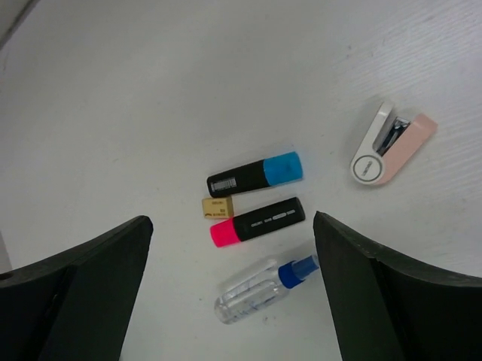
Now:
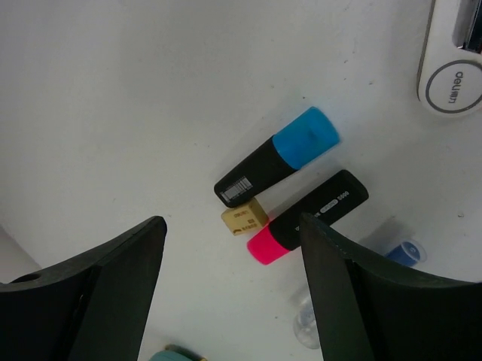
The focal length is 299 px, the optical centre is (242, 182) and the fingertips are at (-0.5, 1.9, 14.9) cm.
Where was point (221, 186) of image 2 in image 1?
[213, 178]
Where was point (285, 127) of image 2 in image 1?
[274, 156]
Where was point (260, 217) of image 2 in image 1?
[229, 210]
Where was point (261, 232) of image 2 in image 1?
[226, 221]
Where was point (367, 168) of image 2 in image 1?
[311, 201]
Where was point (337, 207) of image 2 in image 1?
[283, 219]
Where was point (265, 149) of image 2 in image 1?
[256, 165]
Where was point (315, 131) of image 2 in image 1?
[292, 166]
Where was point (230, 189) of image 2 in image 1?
[219, 182]
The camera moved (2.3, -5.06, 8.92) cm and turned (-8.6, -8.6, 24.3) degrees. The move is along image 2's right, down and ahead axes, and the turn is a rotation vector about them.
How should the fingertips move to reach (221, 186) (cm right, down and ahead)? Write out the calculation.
In image 1: (213, 178)
Lens distortion: small
With the camera's turn undone = (213, 178) rotated by (8.6, 8.6, -24.3) degrees = (248, 137)
Disparity in y = 137 - 186 = -49 px
Pixels from centre = 137 - 182 = -45 px
Depth = (focal length · move down - pixels from centre · move ahead) / disparity = (299 · (-5.06) - (-45) · 8.92) / (-49) = (-1512.94 - (-401.4)) / (-49) = -1111.54 / (-49) = 22.7 cm
Right of the camera = (x - centre x) · depth / focal length = (221 - 242) · 22.7 / 299 = -1.6 cm
Down from the camera = (y - centre y) · depth / focal length = (186 - 182) · 22.7 / 299 = 0.3 cm
From the fingertips = (right, down, depth) - fingertips = (-1.6, 0.3, 22.7) - (-0.5, 1.9, 14.9) = (-1.1, -1.6, 7.8) cm
Between the fingers? no
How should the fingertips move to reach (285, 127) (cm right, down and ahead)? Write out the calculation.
In image 1: (274, 156)
Lens distortion: small
With the camera's turn undone = (274, 156) rotated by (8.6, 8.6, -24.3) degrees = (297, 89)
Disparity in y = 89 - 127 = -38 px
Pixels from centre = 89 - 182 = -93 px
Depth = (focal length · move down - pixels from centre · move ahead) / disparity = (299 · (-5.06) - (-93) · 8.92) / (-38) = (-1512.94 - (-829.56)) / (-38) = -683.38 / (-38) = 18.0 cm
Right of the camera = (x - centre x) · depth / focal length = (285 - 242) · 18.0 / 299 = 2.6 cm
Down from the camera = (y - centre y) · depth / focal length = (127 - 182) · 18.0 / 299 = -3.3 cm
From the fingertips = (right, down, depth) - fingertips = (2.6, -3.3, 18.0) - (-0.5, 1.9, 14.9) = (3.1, -5.2, 3.1) cm
Between the fingers? no
